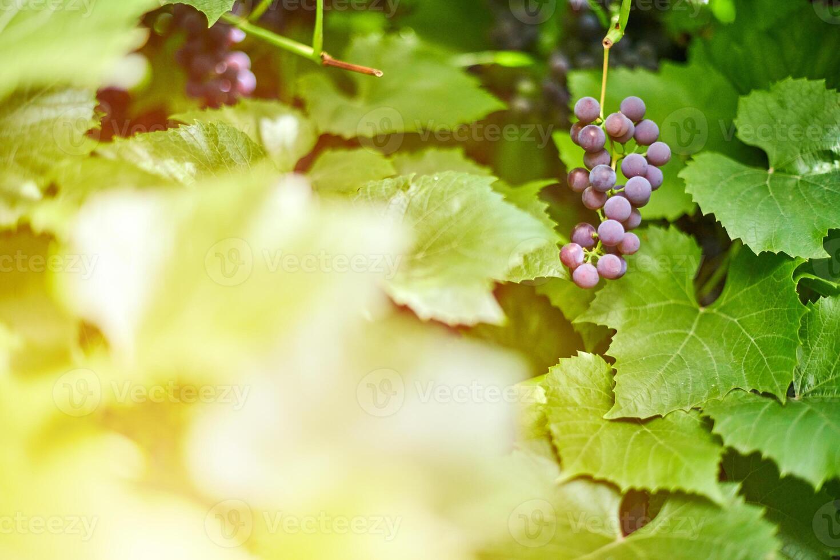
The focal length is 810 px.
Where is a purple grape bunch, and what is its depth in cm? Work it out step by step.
Location: (606, 188)
Edge pixels: (592, 287), (627, 98)
Span in the image = sqrt((627 - 592)^2 + (287 - 98)^2) = 192 px
True span: about 11.3 cm
Distance from the camera = focal length * true span / span in the image = 810 * 11.3 / 192 = 47.7 cm
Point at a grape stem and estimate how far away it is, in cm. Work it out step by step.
Location: (299, 46)
Edge pixels: (222, 17), (382, 75)
Span in the image = sqrt((382 - 222)^2 + (75 - 17)^2) = 170 px
True span: about 11.0 cm
Distance from the camera = focal length * true span / span in the image = 810 * 11.0 / 170 = 52.4 cm
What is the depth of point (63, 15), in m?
0.419
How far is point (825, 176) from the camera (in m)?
0.506
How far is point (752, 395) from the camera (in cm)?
45.7
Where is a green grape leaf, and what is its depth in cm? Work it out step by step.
Location: (695, 334)
Edge pixels: (579, 318), (800, 316)
Span in the image = sqrt((800 - 579)^2 + (318 - 316)^2) = 221 px
True span: about 13.0 cm
Distance from the camera = focal length * true span / span in the image = 810 * 13.0 / 221 = 47.6 cm
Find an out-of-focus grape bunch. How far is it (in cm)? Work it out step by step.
Location: (212, 59)
Edge pixels: (180, 4), (235, 101)
Span in the image = sqrt((235 - 180)^2 + (101 - 4)^2) = 112 px
True span: about 7.4 cm
Distance from the camera = focal length * true span / span in the image = 810 * 7.4 / 112 = 53.5 cm
